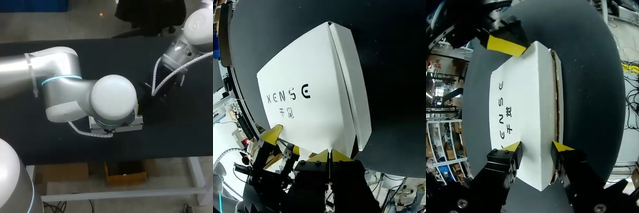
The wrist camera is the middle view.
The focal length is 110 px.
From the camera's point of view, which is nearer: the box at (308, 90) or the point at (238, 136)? the box at (308, 90)
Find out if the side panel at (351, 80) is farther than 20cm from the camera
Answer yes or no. no
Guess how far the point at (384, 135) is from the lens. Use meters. 0.130m
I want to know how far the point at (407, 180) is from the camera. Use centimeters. 90.8cm
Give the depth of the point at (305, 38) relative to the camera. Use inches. 3.6in
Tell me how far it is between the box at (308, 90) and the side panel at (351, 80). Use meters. 0.043m
